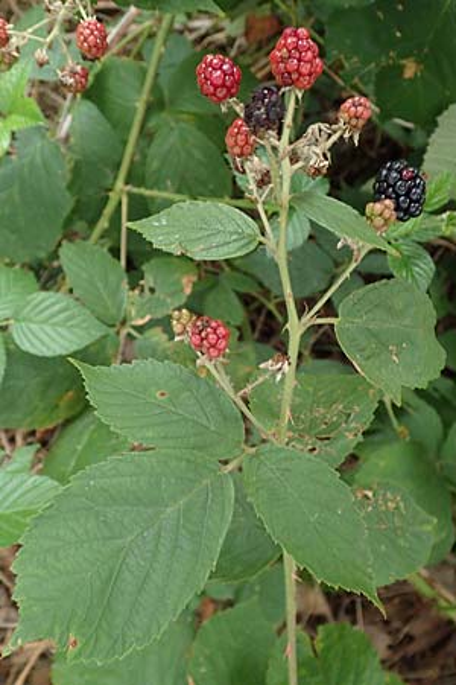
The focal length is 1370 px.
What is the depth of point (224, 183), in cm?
55.0
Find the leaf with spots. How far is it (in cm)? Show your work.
Position in the image: (120, 553)
Endpoints: (9, 647), (216, 465)
Apparent size = √((216 − 9)² + (647 − 465)²) = 276 px
Physical size ≈ 7.3 cm
Distance = focal length × physical size ÷ apparent size = 1370 × 7.3 ÷ 276 = 36.2 cm
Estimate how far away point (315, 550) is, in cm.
35.8
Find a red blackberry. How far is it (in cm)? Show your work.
Position in the image: (295, 60)
Endpoints: (291, 28), (300, 89)
Apparent size = √((300 − 291)² + (89 − 28)²) = 62 px
Physical size ≈ 1.7 cm
Distance = focal length × physical size ÷ apparent size = 1370 × 1.7 ÷ 62 = 37.6 cm
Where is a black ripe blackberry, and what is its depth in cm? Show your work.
Position in the image: (402, 187)
Endpoints: (386, 162), (418, 215)
Apparent size = √((418 − 386)² + (215 − 162)²) = 62 px
Physical size ≈ 1.8 cm
Distance = focal length × physical size ÷ apparent size = 1370 × 1.8 ÷ 62 = 39.8 cm
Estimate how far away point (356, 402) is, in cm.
44.0
